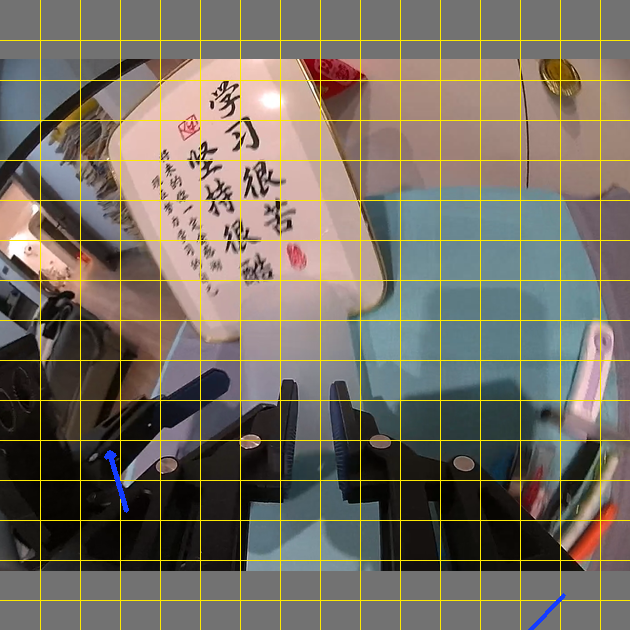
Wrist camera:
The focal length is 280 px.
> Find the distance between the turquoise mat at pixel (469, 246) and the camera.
203 millimetres
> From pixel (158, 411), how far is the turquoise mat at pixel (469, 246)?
265 millimetres
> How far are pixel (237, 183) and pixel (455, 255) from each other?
180 millimetres
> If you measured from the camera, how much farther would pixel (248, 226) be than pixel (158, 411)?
49 millimetres
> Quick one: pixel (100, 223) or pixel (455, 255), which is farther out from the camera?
Pixel (100, 223)
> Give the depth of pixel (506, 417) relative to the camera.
130 millimetres
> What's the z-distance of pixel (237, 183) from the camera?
175 millimetres
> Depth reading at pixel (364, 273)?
194 millimetres
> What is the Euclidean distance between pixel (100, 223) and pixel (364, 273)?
3039 millimetres
